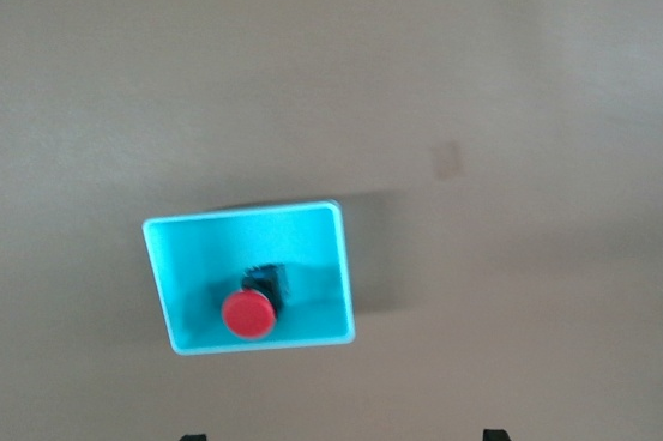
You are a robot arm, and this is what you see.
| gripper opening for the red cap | 1.5 inches |
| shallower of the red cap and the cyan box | The red cap |
